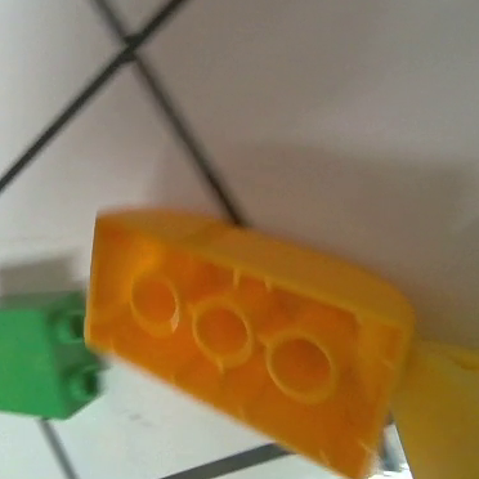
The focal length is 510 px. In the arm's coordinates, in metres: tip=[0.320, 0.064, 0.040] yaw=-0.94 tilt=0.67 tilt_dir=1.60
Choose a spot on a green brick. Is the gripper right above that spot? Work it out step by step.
Green brick: pixel (39, 365)
Where the gripper would land: (206, 353)
Offset right in the picture ≈ -0.056 m
Offset up in the picture ≈ -0.020 m
Picture right, in the arm's axes = (cos(yaw), sin(yaw)) = (cos(-0.94), sin(-0.94)) = (0.590, -0.808)
Picture up, in the arm's axes = (-sin(yaw), cos(yaw)) = (0.808, 0.590)
Move = offset right × picture right + offset up × picture up = -0.056 × (0.590, -0.808) + (-0.020) × (0.808, 0.590) = (-0.049, 0.033) m
Target = tip + move = (0.320, 0.064) + (-0.049, 0.033) = (0.271, 0.097) m
Length of the move = √((-0.049)² + 0.033²) = 0.059 m
Lined up (within 0.02 m)? 0.059 ≥ 0.02, so no
